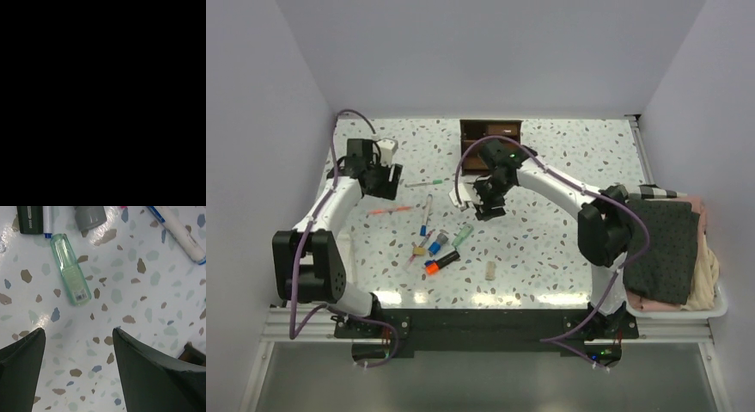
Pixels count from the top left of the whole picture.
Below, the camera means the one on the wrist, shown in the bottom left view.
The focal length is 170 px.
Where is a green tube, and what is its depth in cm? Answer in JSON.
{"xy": [70, 270], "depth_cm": 19.5}
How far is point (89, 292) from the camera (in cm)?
20.9
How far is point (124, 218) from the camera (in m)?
0.20
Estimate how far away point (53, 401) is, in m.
0.26
